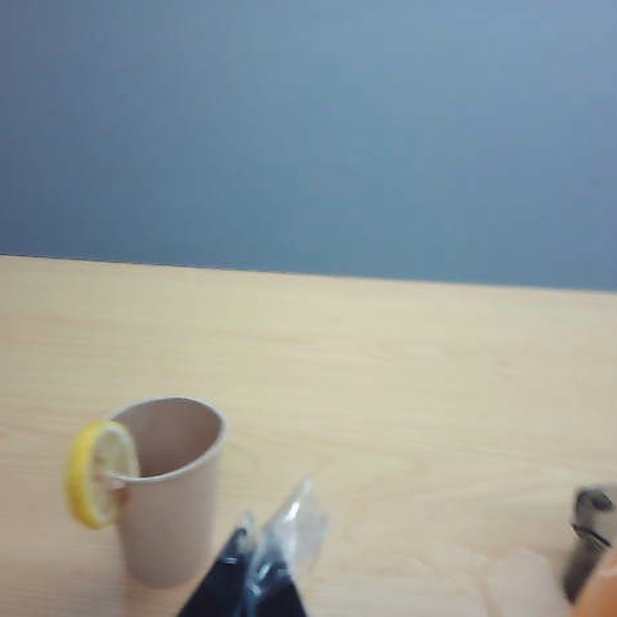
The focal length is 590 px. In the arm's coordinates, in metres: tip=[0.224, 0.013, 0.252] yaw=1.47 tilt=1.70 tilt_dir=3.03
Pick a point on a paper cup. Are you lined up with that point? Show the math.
Paper cup: pixel (173, 492)
Spot straight below the gripper: below the picture
Offset right in the picture ≈ -0.066 m
Offset up in the picture ≈ 0.185 m
Picture right, in the arm's axes = (cos(yaw), sin(yaw)) = (cos(1.47), sin(1.47)) = (0.101, 0.995)
Picture up, in the arm's axes = (-sin(yaw), cos(yaw)) = (-0.995, 0.101)
Move = offset right × picture right + offset up × picture up = -0.066 × (0.101, 0.995) + 0.185 × (-0.995, 0.101) = (-0.191, -0.047) m
New position = tip + move = (0.224, 0.013) + (-0.191, -0.047) = (0.033, -0.034) m
Distance to move = √((-0.191)² + (-0.047)²) = 0.197 m
Lined up (within 0.02 m)? 0.197 ≥ 0.02, so no
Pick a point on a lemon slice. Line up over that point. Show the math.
Lemon slice: pixel (98, 472)
Spot straight below the gripper: below the picture
Offset right in the picture ≈ -0.099 m
Offset up in the picture ≈ 0.173 m
Picture right, in the arm's axes = (cos(yaw), sin(yaw)) = (cos(1.47), sin(1.47)) = (0.101, 0.995)
Picture up, in the arm's axes = (-sin(yaw), cos(yaw)) = (-0.995, 0.101)
Move = offset right × picture right + offset up × picture up = -0.099 × (0.101, 0.995) + 0.173 × (-0.995, 0.101) = (-0.182, -0.081) m
New position = tip + move = (0.224, 0.013) + (-0.182, -0.081) = (0.042, -0.068) m
Distance to move = √((-0.182)² + (-0.081)²) = 0.199 m
Lined up already (within 0.02 m)? 0.199 ≥ 0.02, so no
